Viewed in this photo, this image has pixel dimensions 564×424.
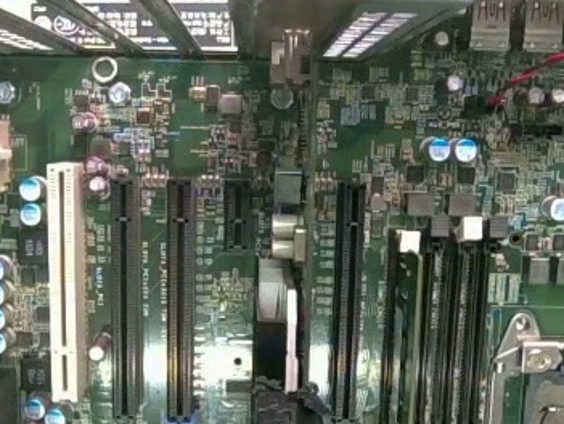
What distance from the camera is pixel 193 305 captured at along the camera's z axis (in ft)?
0.771

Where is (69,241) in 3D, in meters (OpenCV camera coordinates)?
(-0.074, 0.010, 0.218)

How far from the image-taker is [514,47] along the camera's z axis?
0.218 metres

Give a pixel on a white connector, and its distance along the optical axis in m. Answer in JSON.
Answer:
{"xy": [61, 286], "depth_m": 0.221}

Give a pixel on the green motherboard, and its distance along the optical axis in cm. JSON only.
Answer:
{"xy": [404, 142], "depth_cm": 23.1}

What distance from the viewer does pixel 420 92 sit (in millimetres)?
230

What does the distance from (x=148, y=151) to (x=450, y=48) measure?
0.373 feet

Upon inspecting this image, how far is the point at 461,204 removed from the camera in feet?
0.763

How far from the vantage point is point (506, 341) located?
0.793ft

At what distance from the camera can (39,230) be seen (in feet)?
0.743

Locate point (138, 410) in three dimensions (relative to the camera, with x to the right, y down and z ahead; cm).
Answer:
(-5.5, 7.6, 23.9)

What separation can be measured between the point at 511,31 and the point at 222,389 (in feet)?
0.541

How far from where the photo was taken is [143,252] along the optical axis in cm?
23.2

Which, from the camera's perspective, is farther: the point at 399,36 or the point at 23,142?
the point at 23,142

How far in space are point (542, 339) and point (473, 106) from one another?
0.092m

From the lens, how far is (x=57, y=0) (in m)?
0.134

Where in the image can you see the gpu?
(286, 304)

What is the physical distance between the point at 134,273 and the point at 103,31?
91 millimetres

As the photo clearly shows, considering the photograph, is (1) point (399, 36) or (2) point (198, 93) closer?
(1) point (399, 36)
